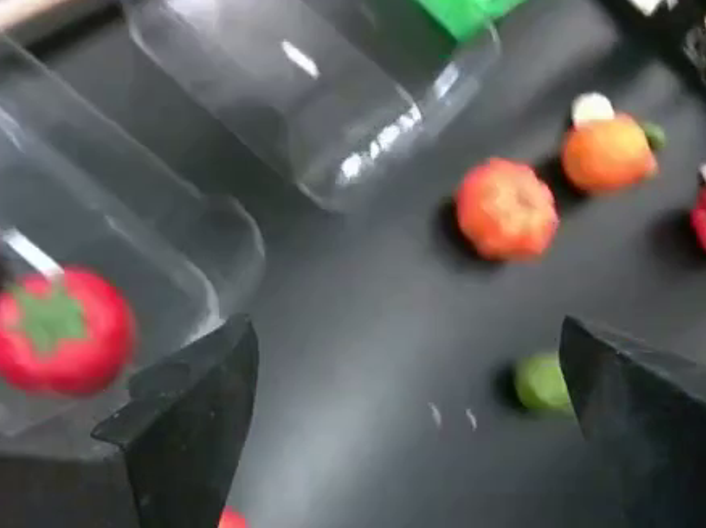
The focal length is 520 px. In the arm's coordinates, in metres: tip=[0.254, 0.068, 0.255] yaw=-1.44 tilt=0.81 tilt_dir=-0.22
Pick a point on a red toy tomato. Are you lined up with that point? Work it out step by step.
Red toy tomato: pixel (58, 324)
Where the gripper would land if it went straight down: (245, 424)
Gap right in the picture ≈ -0.106 m
Gap up in the picture ≈ 0.041 m
Picture right, in the arm's axes = (cos(yaw), sin(yaw)) = (cos(-1.44), sin(-1.44)) = (0.130, -0.991)
Picture up, in the arm's axes = (-sin(yaw), cos(yaw)) = (0.991, 0.130)
Move = gap right × picture right + gap up × picture up = -0.106 × (0.130, -0.991) + 0.041 × (0.991, 0.130) = (0.027, 0.110) m
Goal = tip + move = (0.254, 0.068) + (0.027, 0.110) = (0.281, 0.178) m
Distance to move = √(0.027² + 0.110²) = 0.113 m
Lined up (within 0.02 m)? 0.113 ≥ 0.02, so no
